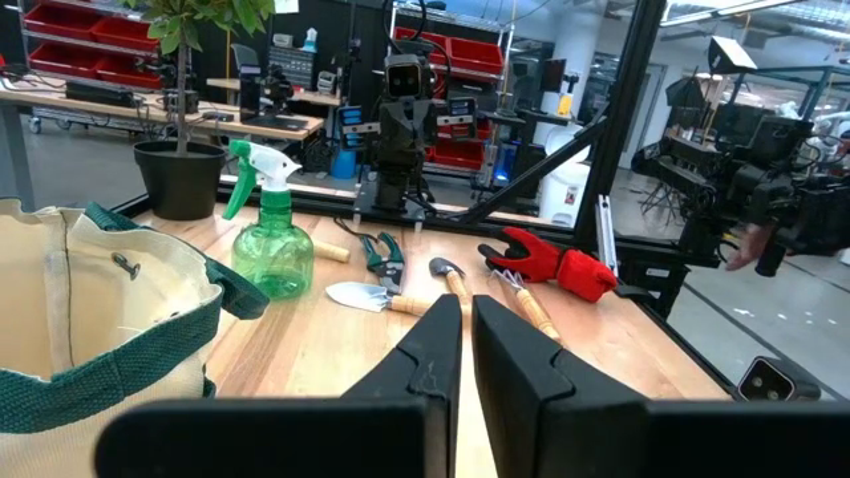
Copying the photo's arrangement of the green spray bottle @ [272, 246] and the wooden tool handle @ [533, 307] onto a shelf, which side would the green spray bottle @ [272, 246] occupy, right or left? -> Left.
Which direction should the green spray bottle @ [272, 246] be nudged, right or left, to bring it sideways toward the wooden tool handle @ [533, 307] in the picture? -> Right.
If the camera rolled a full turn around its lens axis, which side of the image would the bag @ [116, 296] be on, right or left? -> Left.
